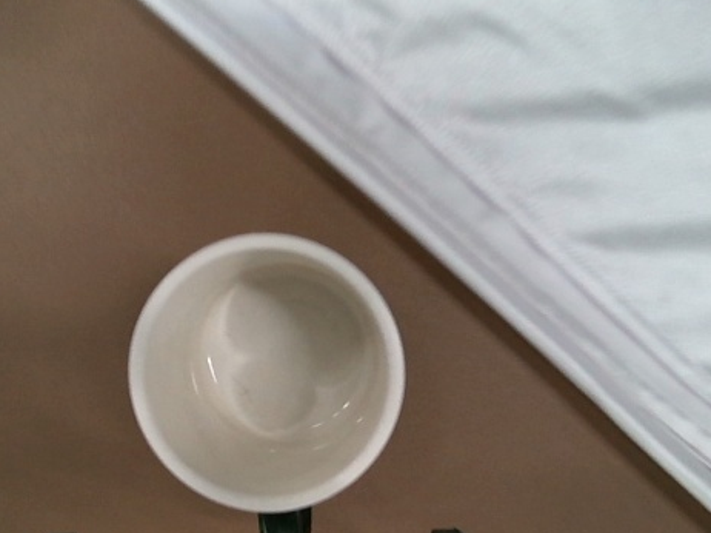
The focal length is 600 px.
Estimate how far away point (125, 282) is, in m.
0.290
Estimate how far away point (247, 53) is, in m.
0.285
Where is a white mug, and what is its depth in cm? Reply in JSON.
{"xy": [267, 370], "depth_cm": 27.5}
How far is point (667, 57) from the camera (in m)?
0.268
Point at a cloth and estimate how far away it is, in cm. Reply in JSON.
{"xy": [570, 107], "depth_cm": 27.1}
